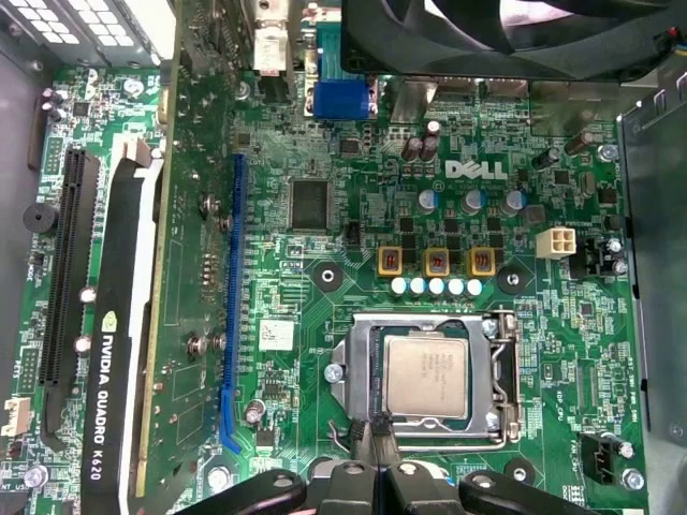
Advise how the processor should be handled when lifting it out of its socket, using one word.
Gently
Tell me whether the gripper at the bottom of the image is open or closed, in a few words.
Almost fully closed
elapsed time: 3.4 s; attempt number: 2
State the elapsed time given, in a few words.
3.4 s
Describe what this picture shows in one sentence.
A gripper reaches in from the bottom over a green Dell motherboard inside a computer case, with a processor in its socket, an NVIDIA Quadro K620 graphics card on the left and a black fan at the top.
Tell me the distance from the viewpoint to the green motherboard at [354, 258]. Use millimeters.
Somewhere near 172 mm.
